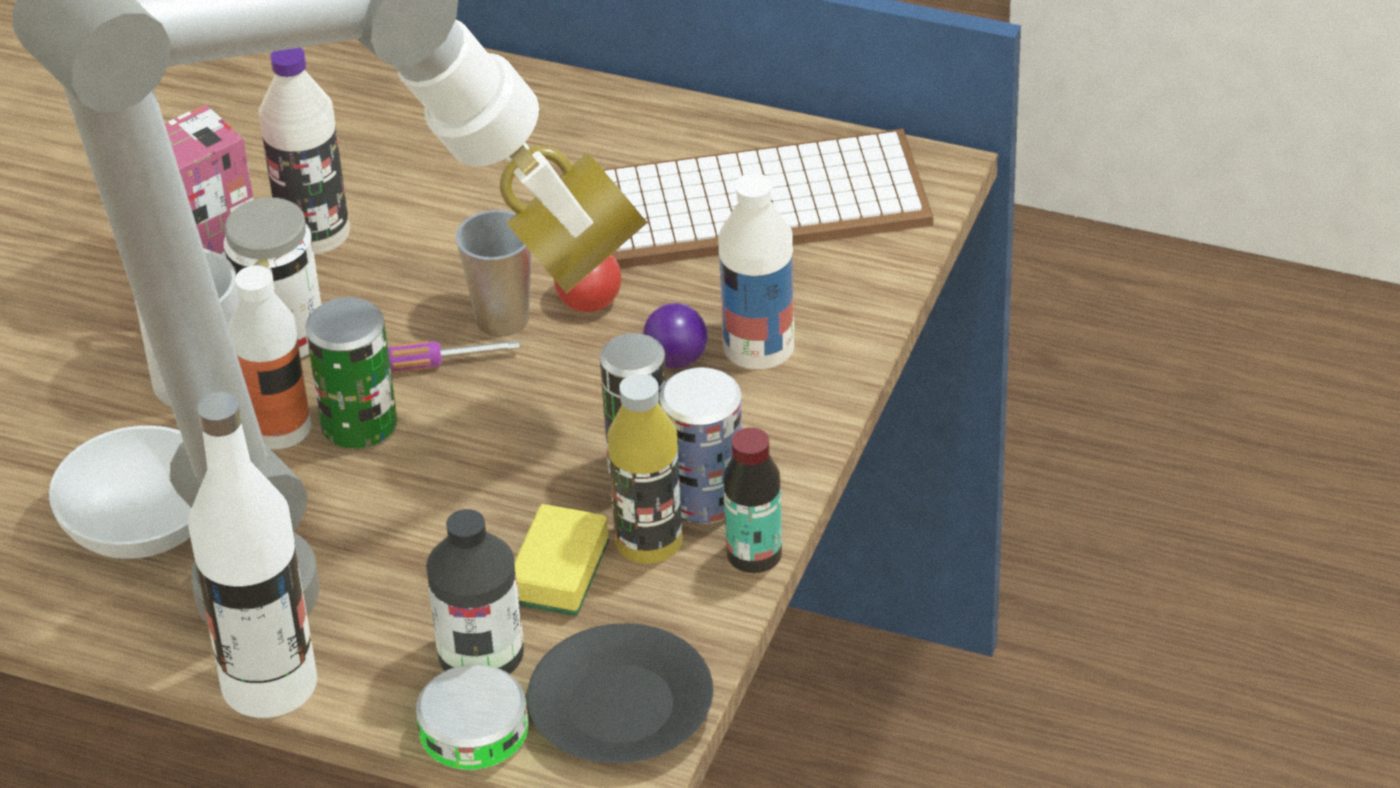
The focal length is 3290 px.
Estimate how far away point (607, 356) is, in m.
2.683
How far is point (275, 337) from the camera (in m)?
2.732
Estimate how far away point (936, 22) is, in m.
3.007
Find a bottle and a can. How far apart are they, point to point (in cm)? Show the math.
Bottle: pixel (304, 149), depth ~ 291.5 cm
Can: pixel (351, 372), depth ~ 274.2 cm
Difference across the image ~ 20.7 cm
Depth difference = 291.5 - 274.2 = 17.3 cm
Straight-line distance = sqrt(difference across the image**2 + depth difference**2) = sqrt(20.7**2 + 17.3**2) = 27.0 cm
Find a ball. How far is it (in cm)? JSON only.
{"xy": [678, 333], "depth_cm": 282.8}
